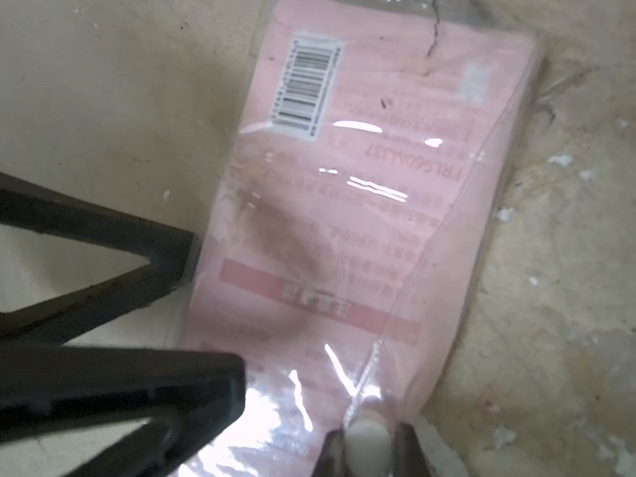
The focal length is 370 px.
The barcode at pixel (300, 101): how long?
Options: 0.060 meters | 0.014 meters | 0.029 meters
0.029 meters
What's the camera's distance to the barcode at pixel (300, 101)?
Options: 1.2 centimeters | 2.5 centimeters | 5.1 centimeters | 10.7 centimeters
10.7 centimeters
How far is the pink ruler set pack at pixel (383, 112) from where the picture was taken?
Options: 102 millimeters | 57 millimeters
102 millimeters
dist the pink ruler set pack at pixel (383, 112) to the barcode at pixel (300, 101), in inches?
1.0 inches
